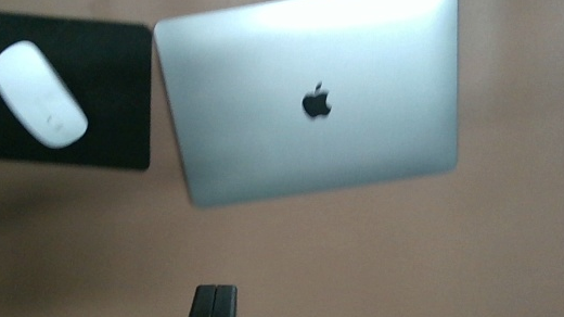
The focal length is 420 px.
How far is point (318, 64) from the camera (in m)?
0.43
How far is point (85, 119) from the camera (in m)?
0.45
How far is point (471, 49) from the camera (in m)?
0.43
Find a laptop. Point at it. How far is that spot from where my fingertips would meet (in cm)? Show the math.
Where the fingertips would meet: at (216, 309), depth ~ 16.4 cm
Laptop: at (320, 91), depth ~ 44.4 cm
Ahead = object depth - fingertip depth = 44.4 - 16.4 = 28.0 cm
Right of the fingertips ~ 9.2 cm
Down from the fingertips ~ -12.4 cm
Distance = sqrt(ahead**2 + right**2 + down**2) = sqrt(28.0**2 + 9.2**2 + (-12.4)**2) = 32.0 cm
